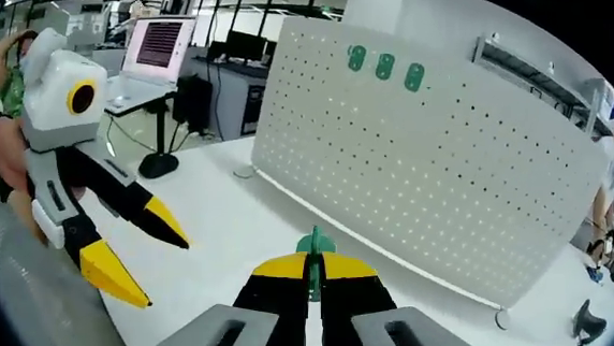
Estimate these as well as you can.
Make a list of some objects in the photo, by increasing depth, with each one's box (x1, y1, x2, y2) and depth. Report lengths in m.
1. white pegboard: [252, 18, 608, 306]; 0.314 m
2. grey desk: [105, 76, 178, 178]; 0.437 m
3. laptop: [106, 16, 195, 111]; 0.582 m
4. grey desk: [185, 58, 268, 141]; 2.141 m
5. black plastic object: [173, 75, 213, 135]; 2.248 m
6. black computer monitor: [206, 41, 228, 61]; 2.454 m
7. black computer monitor: [226, 30, 266, 60]; 2.531 m

